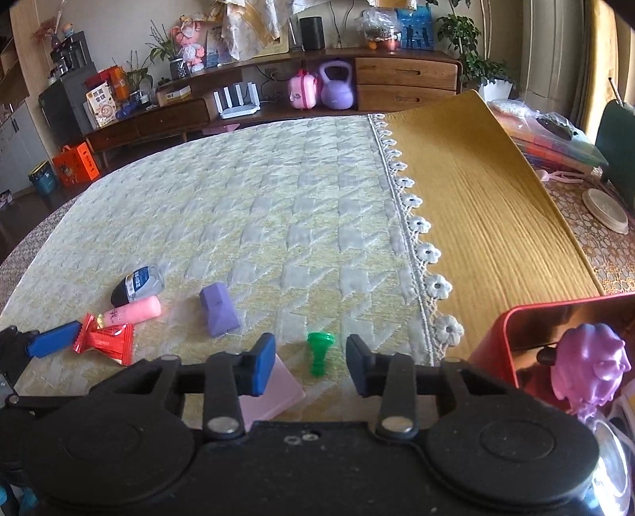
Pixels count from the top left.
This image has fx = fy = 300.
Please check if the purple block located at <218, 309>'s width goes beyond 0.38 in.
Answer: Yep
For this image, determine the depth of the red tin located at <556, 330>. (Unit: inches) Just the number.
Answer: 5
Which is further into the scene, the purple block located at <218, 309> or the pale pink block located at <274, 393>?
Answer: purple block
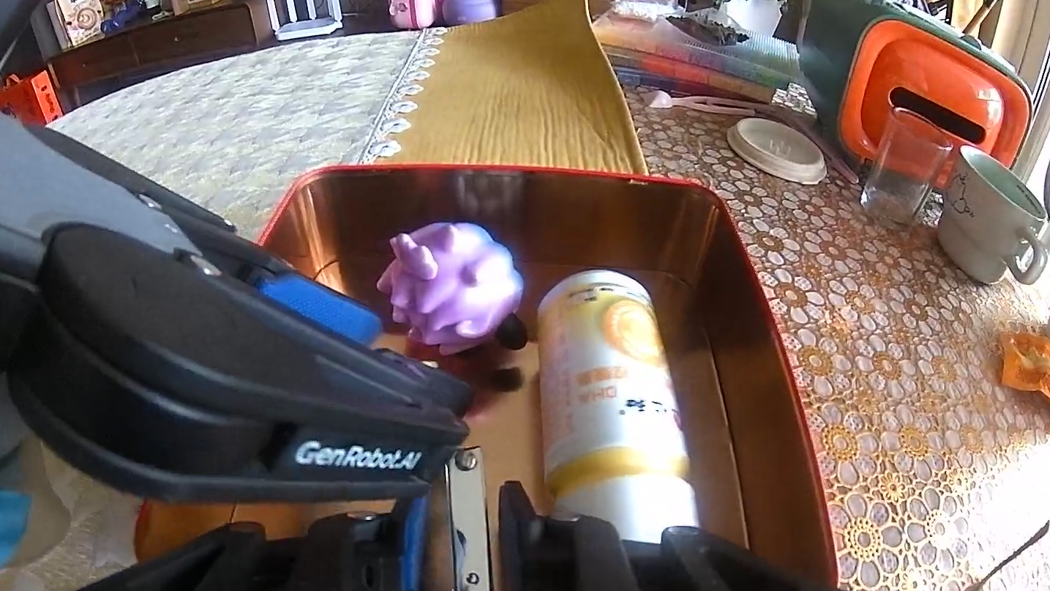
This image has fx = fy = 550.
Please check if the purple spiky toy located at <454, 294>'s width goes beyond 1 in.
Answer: Yep
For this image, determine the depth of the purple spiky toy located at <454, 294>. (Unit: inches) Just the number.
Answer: 7
